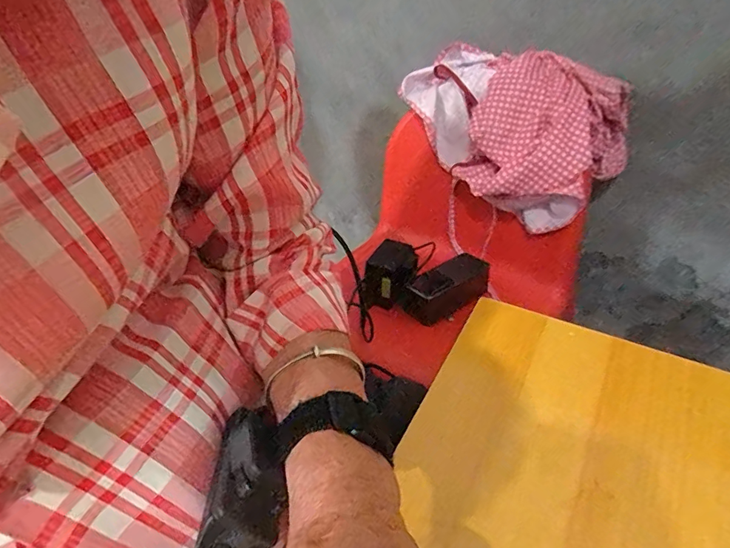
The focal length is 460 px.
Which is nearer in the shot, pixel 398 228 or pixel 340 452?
pixel 340 452

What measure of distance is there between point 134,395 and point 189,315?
0.166 ft

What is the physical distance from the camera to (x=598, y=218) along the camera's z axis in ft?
2.52

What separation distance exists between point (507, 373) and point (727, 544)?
141 millimetres

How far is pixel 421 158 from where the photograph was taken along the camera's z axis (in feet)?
2.34

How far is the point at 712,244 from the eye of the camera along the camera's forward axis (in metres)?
0.67

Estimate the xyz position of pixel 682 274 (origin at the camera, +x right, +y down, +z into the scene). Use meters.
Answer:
(0.503, 0.001, 0.715)

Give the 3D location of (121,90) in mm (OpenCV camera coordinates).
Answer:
(-81, -61, 156)

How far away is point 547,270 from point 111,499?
0.61m

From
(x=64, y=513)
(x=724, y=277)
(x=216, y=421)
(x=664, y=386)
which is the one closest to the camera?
(x=64, y=513)

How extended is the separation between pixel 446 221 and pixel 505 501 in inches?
21.38

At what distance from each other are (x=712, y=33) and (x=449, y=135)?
1.072 ft

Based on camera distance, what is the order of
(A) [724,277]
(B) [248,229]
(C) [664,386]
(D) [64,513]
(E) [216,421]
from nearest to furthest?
1. (D) [64,513]
2. (E) [216,421]
3. (B) [248,229]
4. (C) [664,386]
5. (A) [724,277]

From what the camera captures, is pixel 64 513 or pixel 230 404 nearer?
pixel 64 513

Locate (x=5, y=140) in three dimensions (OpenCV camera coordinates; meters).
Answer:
(-0.089, -0.033, 0.118)

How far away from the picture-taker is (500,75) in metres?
0.61

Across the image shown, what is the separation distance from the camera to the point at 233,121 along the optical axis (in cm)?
21.7

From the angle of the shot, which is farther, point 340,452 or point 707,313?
point 707,313

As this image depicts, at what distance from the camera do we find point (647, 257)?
73.9cm

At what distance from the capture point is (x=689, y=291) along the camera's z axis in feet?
2.38

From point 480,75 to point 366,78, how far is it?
0.841 ft

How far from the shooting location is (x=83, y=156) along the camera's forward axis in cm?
15.4

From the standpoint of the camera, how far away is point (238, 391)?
0.27 metres
